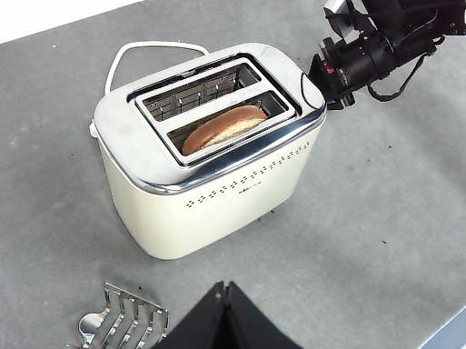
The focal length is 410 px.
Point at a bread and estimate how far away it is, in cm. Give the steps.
Pixel: (239, 120)
Endpoints: (183, 144), (261, 110)
Span in the image = √((261 - 183)² + (144 - 110)²) = 85 px
True span ≈ 9.1 cm
Depth = focal length × true span / span in the image = 410 × 9.1 / 85 = 43.9 cm
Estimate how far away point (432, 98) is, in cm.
76.3
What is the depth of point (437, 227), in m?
0.617
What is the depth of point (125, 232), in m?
0.563
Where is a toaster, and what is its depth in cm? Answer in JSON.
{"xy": [178, 202], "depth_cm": 40.8}
